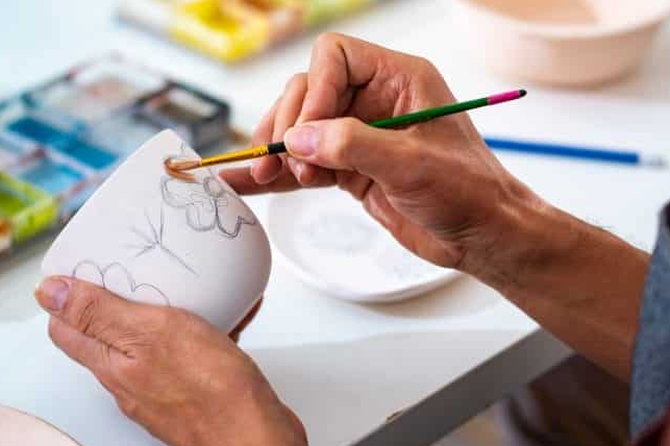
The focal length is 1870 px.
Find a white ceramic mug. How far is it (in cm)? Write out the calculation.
Pixel: (167, 239)
Edge pixels: (77, 214), (269, 268)
Apparent span = √((269 − 77)² + (268 − 214)²) = 199 px
Actual span ≈ 8.8 cm
Distance = focal length × actual span ÷ apparent span = 1870 × 8.8 ÷ 199 = 82.7 cm
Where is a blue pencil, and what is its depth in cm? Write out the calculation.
Pixel: (575, 151)
Edge pixels: (484, 139), (663, 162)
Apparent span = √((663 − 484)² + (162 − 139)²) = 180 px
Actual span ≈ 9.9 cm
Distance = focal length × actual span ÷ apparent span = 1870 × 9.9 ÷ 180 = 102.8 cm
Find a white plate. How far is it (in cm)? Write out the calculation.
Pixel: (346, 249)
Edge pixels: (269, 209), (431, 289)
Apparent span = √((431 − 269)² + (289 − 209)²) = 181 px
Actual span ≈ 9.2 cm
Distance = focal length × actual span ÷ apparent span = 1870 × 9.2 ÷ 181 = 95.0 cm
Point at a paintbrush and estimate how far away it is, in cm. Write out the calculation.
Pixel: (387, 123)
Edge pixels: (168, 170), (524, 92)
Apparent span = √((524 − 168)² + (170 − 92)²) = 364 px
Actual span ≈ 16.7 cm
Distance = focal length × actual span ÷ apparent span = 1870 × 16.7 ÷ 364 = 85.8 cm
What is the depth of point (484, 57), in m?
1.089
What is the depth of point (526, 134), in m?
1.047
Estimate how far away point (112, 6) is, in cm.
114.6
